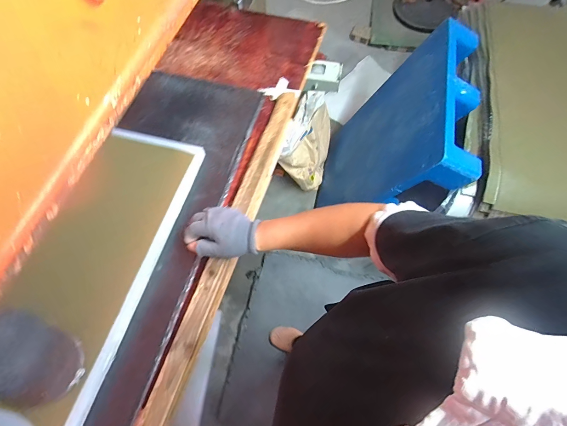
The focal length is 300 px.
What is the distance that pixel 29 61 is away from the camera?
34.8cm

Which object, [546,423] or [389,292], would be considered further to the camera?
[389,292]

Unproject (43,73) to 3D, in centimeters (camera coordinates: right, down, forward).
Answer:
(-29.0, -16.9, 36.7)

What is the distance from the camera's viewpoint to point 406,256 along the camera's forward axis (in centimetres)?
32.3

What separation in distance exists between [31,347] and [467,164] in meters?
0.97

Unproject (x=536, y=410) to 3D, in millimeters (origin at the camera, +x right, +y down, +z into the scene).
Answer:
(125, 98, 150)

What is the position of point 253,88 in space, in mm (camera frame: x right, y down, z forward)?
(-70, -290, 706)

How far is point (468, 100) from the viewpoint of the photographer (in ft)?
2.95

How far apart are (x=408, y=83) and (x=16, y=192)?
1186 mm

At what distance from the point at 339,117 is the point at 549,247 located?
1.99m

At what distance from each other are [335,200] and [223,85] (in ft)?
2.46

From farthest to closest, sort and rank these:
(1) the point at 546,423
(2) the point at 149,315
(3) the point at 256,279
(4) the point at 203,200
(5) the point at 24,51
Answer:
(3) the point at 256,279, (4) the point at 203,200, (2) the point at 149,315, (5) the point at 24,51, (1) the point at 546,423

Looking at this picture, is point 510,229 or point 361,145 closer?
point 510,229

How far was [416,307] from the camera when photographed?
24.6 centimetres

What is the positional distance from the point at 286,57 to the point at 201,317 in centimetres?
61.5

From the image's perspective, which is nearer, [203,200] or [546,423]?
[546,423]

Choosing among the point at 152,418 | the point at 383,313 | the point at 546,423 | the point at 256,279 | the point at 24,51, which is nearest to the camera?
the point at 546,423

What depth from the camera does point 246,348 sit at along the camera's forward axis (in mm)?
1291

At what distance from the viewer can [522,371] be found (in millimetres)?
160

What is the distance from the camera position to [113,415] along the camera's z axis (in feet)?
1.45

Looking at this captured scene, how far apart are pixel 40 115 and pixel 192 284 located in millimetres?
308

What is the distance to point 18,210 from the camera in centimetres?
37.2

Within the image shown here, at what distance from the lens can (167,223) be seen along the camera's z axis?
54.2cm
